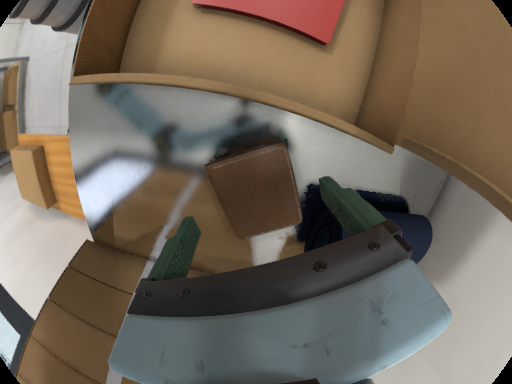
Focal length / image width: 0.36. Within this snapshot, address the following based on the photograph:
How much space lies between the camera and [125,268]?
24.0cm

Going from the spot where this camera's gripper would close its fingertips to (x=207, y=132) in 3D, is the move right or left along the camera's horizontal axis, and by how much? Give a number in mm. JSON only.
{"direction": "left", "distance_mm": 53}

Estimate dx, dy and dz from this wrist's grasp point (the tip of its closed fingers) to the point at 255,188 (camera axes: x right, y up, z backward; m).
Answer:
(-0.001, 0.017, -0.051)

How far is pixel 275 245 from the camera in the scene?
0.272m

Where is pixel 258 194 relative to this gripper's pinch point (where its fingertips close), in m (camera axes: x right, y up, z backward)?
(0.003, 0.010, -0.055)

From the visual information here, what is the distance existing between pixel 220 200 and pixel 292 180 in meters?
0.085

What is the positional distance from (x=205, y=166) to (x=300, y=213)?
127 mm

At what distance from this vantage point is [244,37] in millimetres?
139

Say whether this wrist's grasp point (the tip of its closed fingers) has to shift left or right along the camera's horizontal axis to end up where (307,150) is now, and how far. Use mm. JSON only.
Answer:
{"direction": "right", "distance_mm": 60}

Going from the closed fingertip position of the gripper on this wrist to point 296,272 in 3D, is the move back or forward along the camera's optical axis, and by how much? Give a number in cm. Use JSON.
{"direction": "back", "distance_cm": 9.7}

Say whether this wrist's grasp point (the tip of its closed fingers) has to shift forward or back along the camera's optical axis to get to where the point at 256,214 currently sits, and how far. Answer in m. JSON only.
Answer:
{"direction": "forward", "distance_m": 0.068}

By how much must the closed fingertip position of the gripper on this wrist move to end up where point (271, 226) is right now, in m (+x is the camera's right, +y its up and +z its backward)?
(0.020, -0.031, -0.079)

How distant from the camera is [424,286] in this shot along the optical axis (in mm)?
30

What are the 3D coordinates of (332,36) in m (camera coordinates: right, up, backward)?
(0.084, 0.171, -0.138)

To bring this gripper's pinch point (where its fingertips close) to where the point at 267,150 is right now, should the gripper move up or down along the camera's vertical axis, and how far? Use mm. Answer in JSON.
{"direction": "up", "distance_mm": 56}

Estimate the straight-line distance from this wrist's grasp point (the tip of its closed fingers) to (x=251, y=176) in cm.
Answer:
5.4

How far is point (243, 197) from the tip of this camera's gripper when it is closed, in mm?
58

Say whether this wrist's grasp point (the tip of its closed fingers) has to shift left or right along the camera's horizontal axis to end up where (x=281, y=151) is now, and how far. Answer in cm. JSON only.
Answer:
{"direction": "right", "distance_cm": 2.6}

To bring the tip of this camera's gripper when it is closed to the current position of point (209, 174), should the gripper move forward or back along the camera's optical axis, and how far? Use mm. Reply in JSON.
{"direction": "forward", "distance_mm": 41}

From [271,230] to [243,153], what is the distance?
10.6 centimetres
